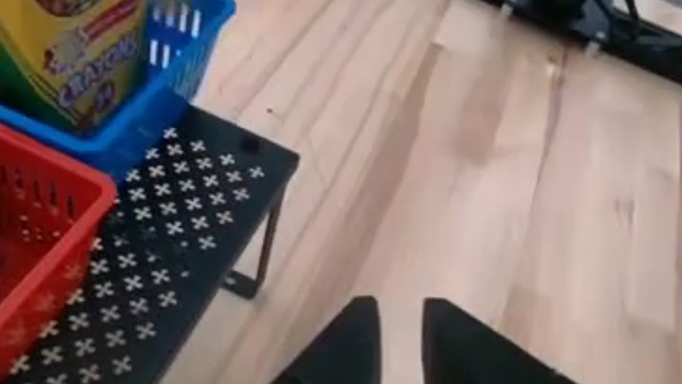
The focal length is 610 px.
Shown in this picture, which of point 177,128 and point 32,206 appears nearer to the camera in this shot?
point 32,206

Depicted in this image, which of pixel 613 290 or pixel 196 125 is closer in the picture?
pixel 196 125

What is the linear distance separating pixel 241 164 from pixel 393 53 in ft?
1.161

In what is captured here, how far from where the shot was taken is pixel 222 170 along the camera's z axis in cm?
29.5

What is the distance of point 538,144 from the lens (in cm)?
57.5

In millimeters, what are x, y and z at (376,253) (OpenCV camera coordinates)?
(27, 46, 453)

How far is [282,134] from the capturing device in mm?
511

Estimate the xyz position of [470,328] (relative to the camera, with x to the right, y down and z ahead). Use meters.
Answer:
(0.019, 0.020, 0.089)

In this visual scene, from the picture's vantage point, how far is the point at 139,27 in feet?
0.936

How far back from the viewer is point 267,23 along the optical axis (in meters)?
0.603

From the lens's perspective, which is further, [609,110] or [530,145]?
[609,110]

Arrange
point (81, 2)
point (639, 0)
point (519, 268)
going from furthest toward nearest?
point (639, 0)
point (519, 268)
point (81, 2)

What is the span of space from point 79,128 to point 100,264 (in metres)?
0.068

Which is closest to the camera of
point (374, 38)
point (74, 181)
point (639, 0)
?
point (74, 181)

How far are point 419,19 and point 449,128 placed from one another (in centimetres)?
16.5

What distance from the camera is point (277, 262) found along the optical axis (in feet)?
1.411

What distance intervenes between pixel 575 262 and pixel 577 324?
60 millimetres

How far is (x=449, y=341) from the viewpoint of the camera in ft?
0.276

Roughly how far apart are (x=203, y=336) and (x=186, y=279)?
14.3cm

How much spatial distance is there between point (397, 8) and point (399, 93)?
14.0cm

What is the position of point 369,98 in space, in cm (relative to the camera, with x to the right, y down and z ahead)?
(2.6, -8.5, 56.5)

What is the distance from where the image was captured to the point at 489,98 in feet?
1.981

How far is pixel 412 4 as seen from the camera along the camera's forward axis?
0.682 metres
